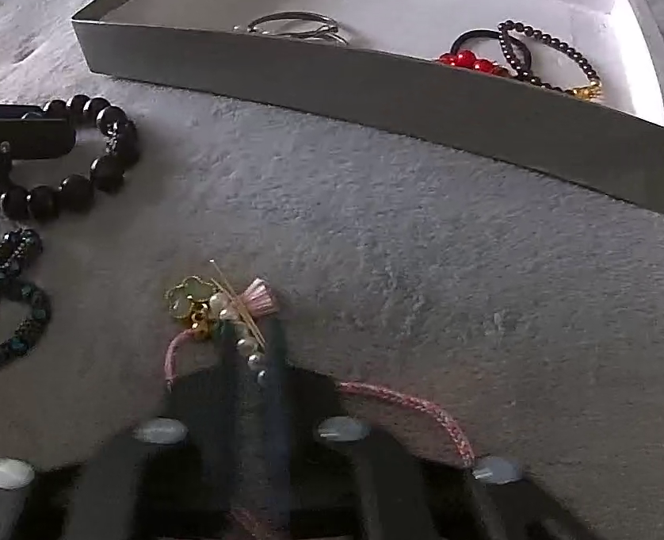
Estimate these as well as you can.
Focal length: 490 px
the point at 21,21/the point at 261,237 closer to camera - The point at 261,237
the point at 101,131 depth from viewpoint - 20.1 cm
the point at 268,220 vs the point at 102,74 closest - The point at 268,220
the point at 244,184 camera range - 17.7 cm
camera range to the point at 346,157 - 18.5 cm
